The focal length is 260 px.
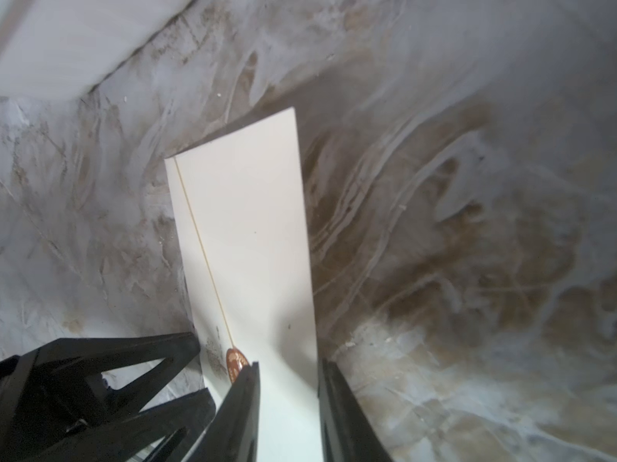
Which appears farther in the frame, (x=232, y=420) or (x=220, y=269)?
(x=220, y=269)

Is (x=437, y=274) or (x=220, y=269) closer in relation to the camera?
(x=437, y=274)

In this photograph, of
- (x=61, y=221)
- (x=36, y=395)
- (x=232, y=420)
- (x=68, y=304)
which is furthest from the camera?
(x=68, y=304)

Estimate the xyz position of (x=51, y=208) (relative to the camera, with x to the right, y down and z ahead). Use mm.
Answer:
(-231, -19, 214)

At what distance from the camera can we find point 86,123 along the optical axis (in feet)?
0.565

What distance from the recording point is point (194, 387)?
0.597ft

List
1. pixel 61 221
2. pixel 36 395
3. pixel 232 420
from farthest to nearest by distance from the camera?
pixel 61 221
pixel 36 395
pixel 232 420

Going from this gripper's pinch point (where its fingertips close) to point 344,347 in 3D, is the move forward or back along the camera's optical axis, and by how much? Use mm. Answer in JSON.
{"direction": "forward", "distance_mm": 31}

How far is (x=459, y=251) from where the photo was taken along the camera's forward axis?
100mm

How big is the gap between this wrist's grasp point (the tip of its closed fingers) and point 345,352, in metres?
0.040

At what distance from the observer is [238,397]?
2.93 inches

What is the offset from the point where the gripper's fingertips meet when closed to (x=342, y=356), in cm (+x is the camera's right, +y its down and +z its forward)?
(2.3, 0.7, 3.2)

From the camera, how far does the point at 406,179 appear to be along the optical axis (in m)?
0.102

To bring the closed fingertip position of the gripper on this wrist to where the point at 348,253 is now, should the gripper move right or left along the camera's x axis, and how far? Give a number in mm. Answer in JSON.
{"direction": "right", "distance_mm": 24}

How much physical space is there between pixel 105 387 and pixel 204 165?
14.2 centimetres

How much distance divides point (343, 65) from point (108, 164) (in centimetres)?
17.0

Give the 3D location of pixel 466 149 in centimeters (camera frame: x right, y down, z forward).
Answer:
(5.3, -2.6, 9.3)

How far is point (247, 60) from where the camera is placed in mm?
117

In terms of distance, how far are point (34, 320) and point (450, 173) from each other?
43.4 centimetres

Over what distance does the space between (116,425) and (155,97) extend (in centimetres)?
15.5

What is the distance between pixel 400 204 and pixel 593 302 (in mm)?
63

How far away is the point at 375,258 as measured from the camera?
4.43 inches

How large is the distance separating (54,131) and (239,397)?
0.246 m

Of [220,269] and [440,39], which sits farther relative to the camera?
[220,269]

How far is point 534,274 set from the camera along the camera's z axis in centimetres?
9.3

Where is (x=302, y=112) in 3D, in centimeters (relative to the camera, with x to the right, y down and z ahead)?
(-0.3, -4.8, 11.2)

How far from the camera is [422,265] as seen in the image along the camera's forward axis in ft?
0.348
